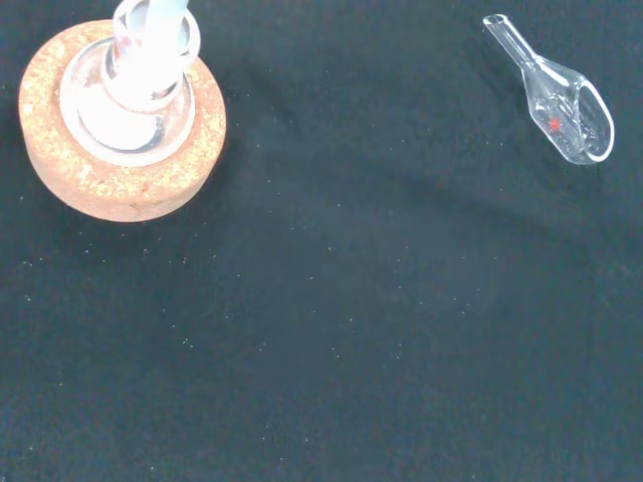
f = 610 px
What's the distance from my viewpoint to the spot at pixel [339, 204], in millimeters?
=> 304 millimeters
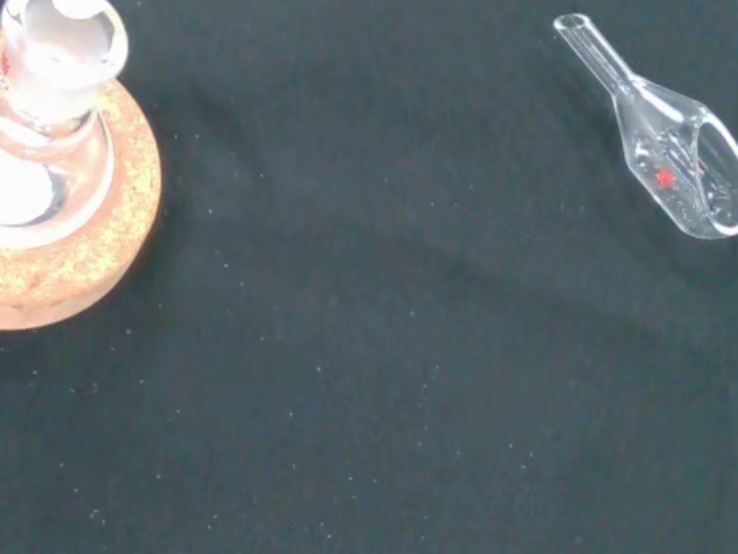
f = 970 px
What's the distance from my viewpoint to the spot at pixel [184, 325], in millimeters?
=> 296 millimeters
